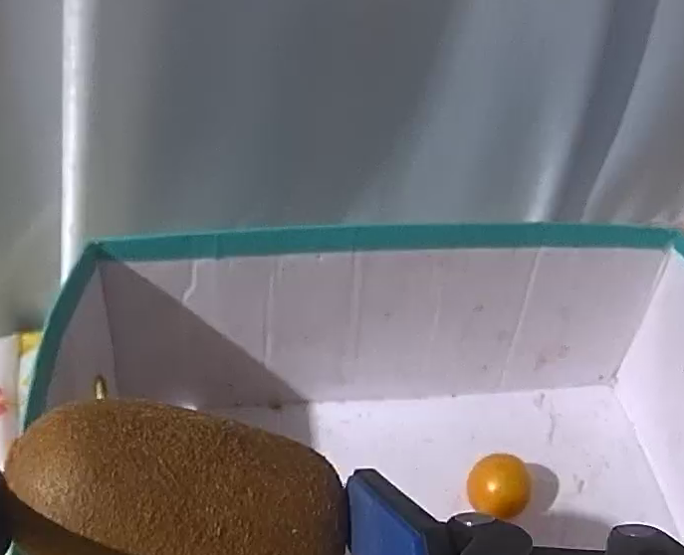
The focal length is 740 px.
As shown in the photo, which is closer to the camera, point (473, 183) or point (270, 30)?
point (270, 30)

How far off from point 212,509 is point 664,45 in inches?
16.91

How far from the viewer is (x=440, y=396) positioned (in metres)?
0.39

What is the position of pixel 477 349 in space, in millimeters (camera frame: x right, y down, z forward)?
(70, 36, 376)

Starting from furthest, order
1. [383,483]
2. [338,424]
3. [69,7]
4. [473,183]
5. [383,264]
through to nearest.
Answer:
[473,183], [338,424], [383,264], [69,7], [383,483]

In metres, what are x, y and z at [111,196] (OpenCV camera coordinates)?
(-0.113, -0.041, 0.356)

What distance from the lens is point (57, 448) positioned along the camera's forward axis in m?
0.12

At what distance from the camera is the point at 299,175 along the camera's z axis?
412 mm

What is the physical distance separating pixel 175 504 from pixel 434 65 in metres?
0.33

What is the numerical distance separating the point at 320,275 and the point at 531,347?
126mm

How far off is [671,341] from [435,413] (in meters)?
0.13

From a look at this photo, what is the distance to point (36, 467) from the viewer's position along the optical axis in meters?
0.12

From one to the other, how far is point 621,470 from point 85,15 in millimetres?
337

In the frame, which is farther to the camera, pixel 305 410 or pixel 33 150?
pixel 305 410

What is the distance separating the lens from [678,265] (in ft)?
1.14

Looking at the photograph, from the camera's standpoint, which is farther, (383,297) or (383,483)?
(383,297)

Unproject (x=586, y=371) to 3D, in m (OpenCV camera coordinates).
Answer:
(0.139, 0.050, 0.401)

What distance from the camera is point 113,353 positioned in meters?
0.34

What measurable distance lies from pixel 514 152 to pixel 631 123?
9.4 centimetres

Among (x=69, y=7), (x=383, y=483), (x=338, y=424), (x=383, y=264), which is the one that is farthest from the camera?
(x=338, y=424)

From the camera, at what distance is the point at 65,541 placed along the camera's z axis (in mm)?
119

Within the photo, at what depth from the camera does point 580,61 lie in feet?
1.36

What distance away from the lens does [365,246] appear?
12.85 inches
